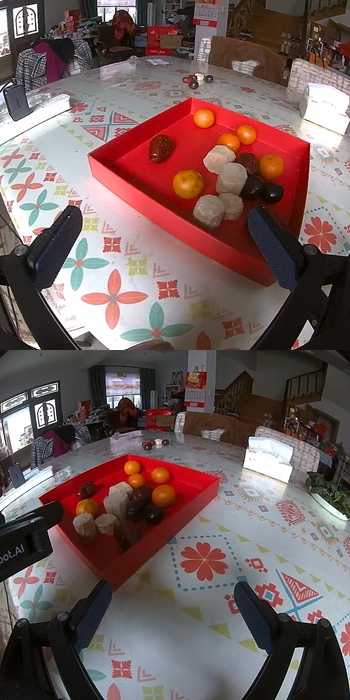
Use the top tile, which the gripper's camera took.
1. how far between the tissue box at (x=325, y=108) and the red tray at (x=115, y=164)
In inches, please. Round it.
around 19in
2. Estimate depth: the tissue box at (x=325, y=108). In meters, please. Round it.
around 0.37m
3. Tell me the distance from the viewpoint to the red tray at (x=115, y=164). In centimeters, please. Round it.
around 25cm
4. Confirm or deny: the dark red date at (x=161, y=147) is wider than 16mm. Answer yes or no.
yes
